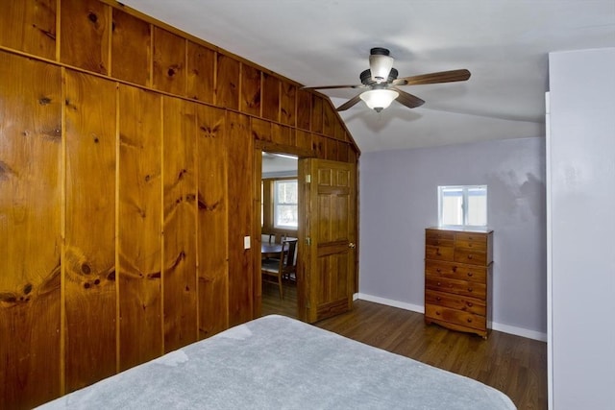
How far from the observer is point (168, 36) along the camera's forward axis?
2410 millimetres

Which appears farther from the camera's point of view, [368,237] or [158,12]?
[368,237]

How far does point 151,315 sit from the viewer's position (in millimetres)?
2348

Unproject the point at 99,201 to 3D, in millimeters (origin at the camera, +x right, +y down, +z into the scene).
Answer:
(-1356, -25, 2082)

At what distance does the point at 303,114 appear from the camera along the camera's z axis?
3680mm

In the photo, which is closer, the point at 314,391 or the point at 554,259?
the point at 314,391

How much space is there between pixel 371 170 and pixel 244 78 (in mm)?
2582

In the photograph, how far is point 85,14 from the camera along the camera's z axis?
6.54 feet

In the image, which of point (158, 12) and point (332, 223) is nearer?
point (158, 12)

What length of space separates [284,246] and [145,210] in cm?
282

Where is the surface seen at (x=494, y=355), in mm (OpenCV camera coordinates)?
(1908, 1540, 3262)

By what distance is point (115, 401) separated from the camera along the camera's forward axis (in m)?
1.25

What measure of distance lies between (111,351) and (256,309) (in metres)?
1.28

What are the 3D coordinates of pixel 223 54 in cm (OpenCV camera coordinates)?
(-72, -130, 275)

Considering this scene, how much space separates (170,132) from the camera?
2447mm

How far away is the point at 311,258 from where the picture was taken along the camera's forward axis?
3.82 m

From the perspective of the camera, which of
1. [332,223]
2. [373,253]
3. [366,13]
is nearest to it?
[366,13]

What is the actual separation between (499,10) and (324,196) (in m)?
2.67

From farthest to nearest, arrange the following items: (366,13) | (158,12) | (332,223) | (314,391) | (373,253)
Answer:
1. (373,253)
2. (332,223)
3. (158,12)
4. (366,13)
5. (314,391)

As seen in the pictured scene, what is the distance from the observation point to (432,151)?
14.4 ft

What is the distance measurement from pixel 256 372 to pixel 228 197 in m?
1.68

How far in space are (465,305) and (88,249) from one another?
12.3ft

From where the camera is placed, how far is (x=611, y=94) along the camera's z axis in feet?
6.18
